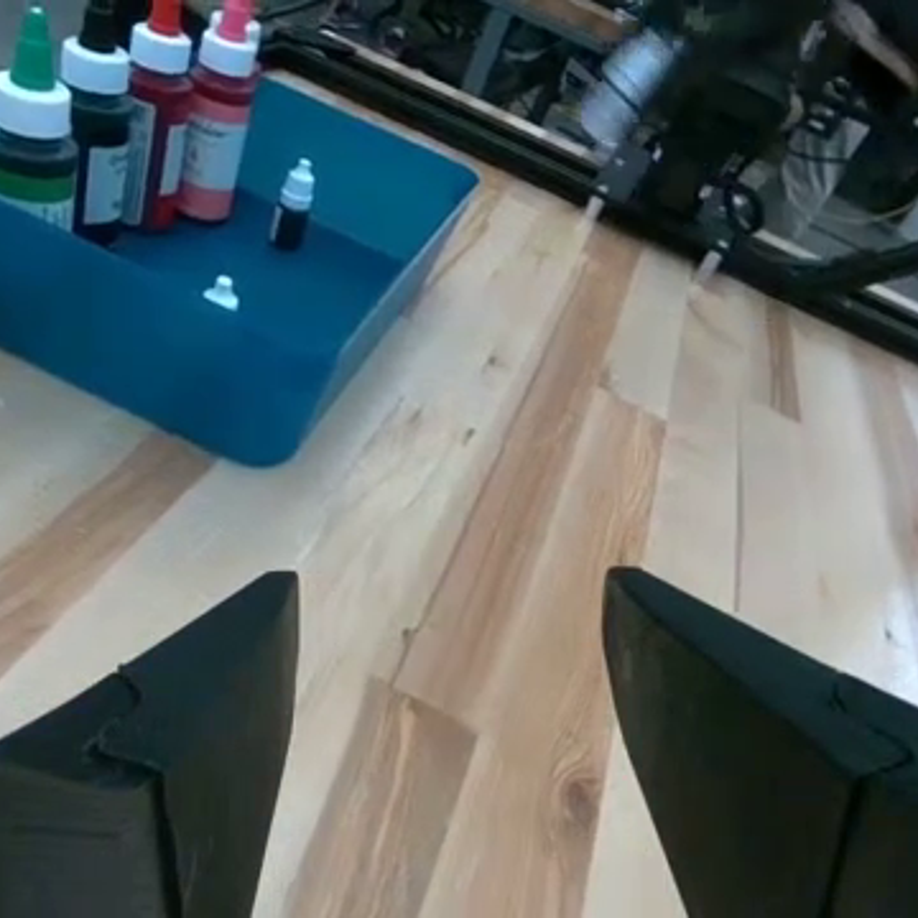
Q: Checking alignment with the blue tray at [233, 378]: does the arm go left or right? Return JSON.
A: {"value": "left"}
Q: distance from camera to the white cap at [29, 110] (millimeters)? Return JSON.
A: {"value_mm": 294}
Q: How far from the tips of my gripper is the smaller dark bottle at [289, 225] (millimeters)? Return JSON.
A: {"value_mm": 398}
